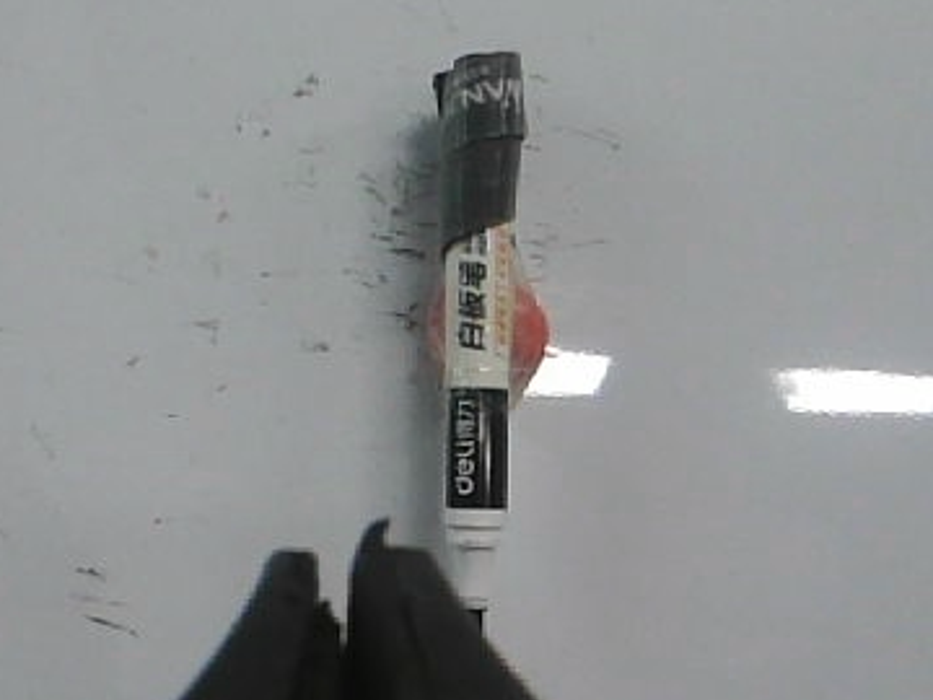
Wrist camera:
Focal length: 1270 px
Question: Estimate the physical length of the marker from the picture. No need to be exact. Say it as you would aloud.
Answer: five inches

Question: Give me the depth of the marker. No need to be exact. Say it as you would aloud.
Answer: twelve inches

